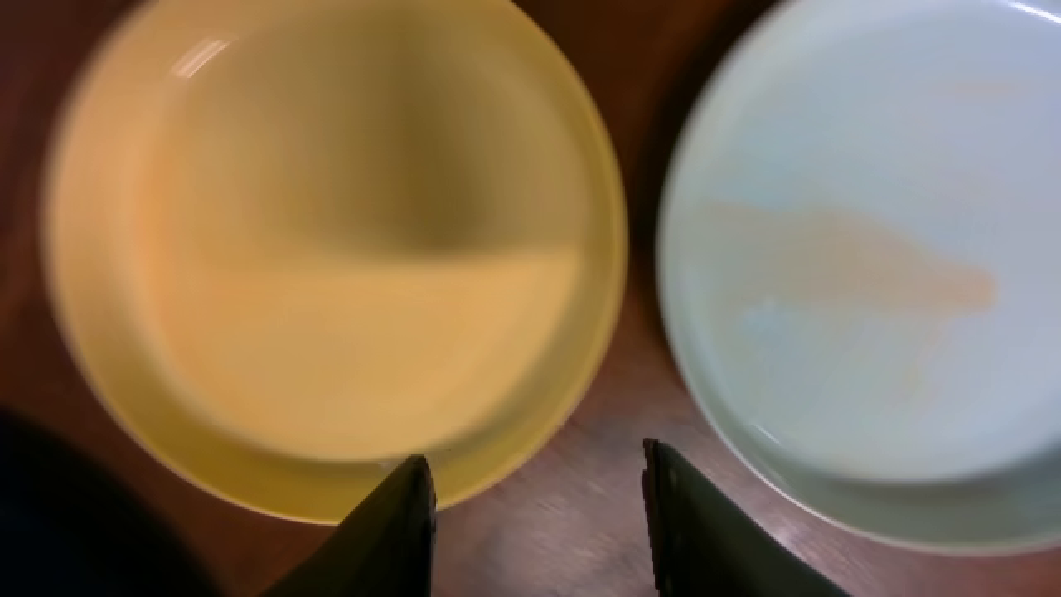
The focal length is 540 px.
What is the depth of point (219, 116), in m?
0.186
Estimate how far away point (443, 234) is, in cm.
18.6
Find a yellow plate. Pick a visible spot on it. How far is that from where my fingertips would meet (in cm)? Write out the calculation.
Where the fingertips would meet: at (524, 494), depth ≈ 9.5 cm
Yellow plate: at (332, 249), depth ≈ 18.8 cm
Ahead = object depth - fingertip depth = 18.8 - 9.5 = 9.3 cm
Right of the fingertips ≈ -6.7 cm
Down from the fingertips ≈ -5.1 cm
Straight-line distance = √(ahead² + right² + down²) = √(9.3² + (-6.7)² + (-5.1)²) = 12.5 cm
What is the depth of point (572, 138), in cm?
18.1
